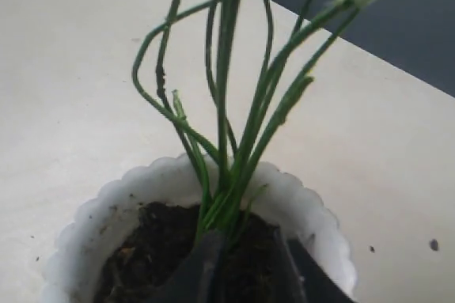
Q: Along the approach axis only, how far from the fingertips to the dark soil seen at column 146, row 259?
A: 1.9 inches
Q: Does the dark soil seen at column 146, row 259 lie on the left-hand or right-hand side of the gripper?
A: left
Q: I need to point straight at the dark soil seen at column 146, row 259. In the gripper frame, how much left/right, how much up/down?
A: left by 1.8 inches, then down by 1.3 inches
